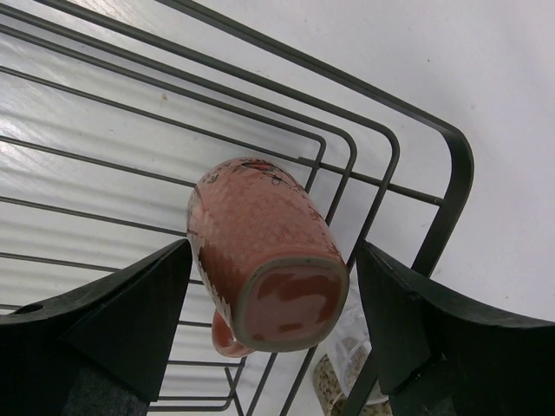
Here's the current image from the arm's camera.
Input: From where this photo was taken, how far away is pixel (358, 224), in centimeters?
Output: 26 centimeters, roughly.
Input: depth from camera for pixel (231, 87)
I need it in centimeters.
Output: Close to 20 centimeters.
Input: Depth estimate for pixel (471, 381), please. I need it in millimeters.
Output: 59 millimeters or so.
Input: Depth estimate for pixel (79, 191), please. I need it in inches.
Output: Close to 8 inches.
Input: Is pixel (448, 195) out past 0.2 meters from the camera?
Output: No
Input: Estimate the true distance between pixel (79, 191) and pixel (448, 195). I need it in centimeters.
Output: They're about 19 centimeters apart.
